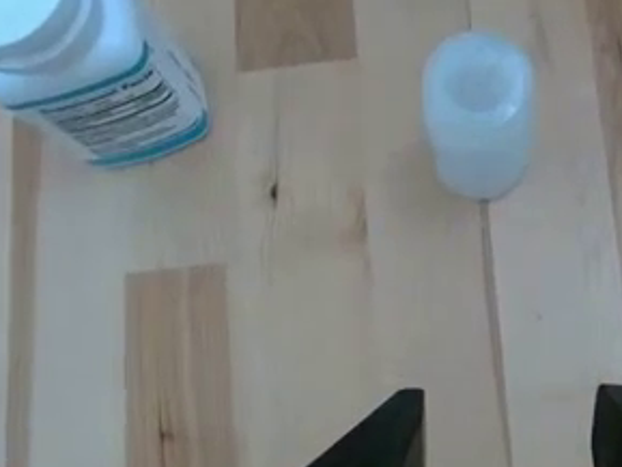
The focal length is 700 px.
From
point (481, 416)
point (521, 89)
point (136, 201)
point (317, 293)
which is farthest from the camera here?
point (136, 201)

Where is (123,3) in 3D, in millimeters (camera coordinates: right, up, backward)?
(-52, 66, -223)

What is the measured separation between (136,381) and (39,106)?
9.6 cm

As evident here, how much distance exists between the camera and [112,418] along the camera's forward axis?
0.842 ft

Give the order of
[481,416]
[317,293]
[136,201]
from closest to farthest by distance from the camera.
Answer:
[481,416]
[317,293]
[136,201]

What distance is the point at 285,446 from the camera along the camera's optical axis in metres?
0.24

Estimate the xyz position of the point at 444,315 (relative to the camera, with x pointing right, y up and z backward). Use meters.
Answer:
(0.046, -0.028, -0.239)

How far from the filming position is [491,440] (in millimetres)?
224

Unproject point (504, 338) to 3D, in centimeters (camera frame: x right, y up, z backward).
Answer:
(6.6, -3.6, -23.2)

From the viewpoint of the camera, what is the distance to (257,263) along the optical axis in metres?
0.26

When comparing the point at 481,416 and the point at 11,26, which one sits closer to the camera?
the point at 11,26

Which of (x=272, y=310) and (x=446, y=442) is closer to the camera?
(x=446, y=442)

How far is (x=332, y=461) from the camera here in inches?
3.06

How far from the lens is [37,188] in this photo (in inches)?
11.28

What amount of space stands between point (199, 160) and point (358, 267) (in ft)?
0.24

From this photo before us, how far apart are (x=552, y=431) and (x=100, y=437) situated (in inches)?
6.15

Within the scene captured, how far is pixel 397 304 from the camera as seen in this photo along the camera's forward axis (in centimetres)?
24.4

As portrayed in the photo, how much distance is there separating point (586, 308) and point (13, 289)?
0.21 meters

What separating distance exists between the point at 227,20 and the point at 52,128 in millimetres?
81

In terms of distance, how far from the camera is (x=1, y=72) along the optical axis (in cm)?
21.6

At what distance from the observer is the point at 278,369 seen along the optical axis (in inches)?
9.74

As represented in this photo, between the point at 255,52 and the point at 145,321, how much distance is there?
0.354 ft
